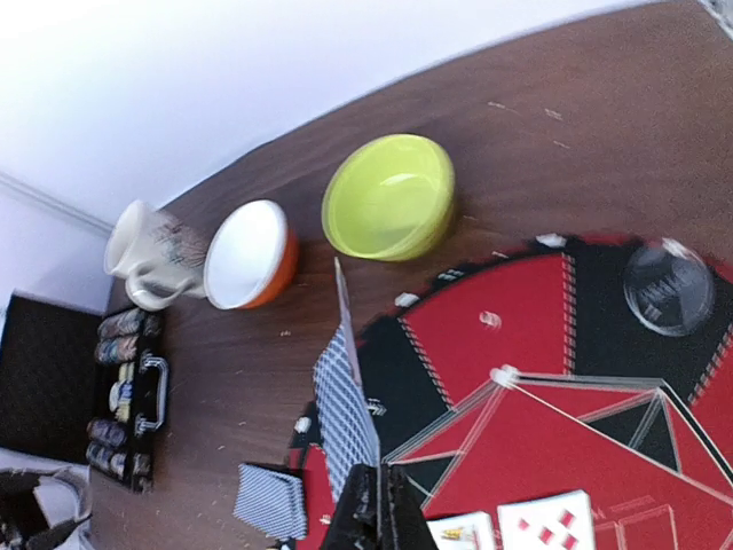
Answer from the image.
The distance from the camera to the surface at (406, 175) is 343mm.
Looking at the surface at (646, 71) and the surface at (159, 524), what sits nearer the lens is the surface at (646, 71).
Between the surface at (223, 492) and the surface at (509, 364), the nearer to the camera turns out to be the surface at (509, 364).
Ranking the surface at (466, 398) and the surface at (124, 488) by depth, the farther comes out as the surface at (124, 488).
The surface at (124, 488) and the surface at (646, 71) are 885mm apart.
